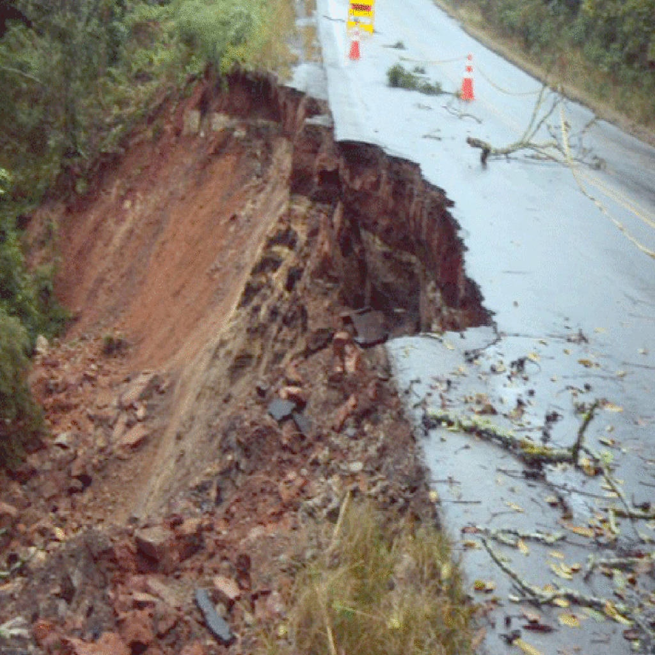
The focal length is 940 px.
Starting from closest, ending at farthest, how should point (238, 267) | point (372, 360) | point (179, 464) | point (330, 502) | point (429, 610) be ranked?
point (429, 610) < point (330, 502) < point (372, 360) < point (179, 464) < point (238, 267)

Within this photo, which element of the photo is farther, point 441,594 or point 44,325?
point 44,325

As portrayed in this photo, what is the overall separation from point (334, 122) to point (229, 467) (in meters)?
4.74

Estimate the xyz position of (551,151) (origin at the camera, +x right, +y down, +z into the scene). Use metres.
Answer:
(2.90, -2.28, 12.16)

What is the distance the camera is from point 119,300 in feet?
43.4

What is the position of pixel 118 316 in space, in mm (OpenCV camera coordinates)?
(-2885, -146, 12977)

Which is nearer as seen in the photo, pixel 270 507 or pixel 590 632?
pixel 590 632

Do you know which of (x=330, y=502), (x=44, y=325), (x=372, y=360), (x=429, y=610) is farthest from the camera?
(x=44, y=325)

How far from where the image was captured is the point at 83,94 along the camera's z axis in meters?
15.2

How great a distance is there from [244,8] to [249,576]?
35.4ft

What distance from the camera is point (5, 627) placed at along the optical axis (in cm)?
608

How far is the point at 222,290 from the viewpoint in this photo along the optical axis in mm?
11180

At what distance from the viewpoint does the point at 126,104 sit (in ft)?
50.0

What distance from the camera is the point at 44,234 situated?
14.9m

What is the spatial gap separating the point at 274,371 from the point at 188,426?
172 centimetres

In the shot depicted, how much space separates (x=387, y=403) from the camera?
19.0 feet

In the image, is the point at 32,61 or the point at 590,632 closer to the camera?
the point at 590,632

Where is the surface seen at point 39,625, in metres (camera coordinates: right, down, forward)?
(-1.90, 1.97, 6.19)

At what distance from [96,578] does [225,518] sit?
45.1 inches

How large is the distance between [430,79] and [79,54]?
5.74m

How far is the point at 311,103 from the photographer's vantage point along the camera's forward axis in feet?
36.4

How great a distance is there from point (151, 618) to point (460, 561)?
1928mm

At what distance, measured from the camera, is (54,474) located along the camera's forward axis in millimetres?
10102
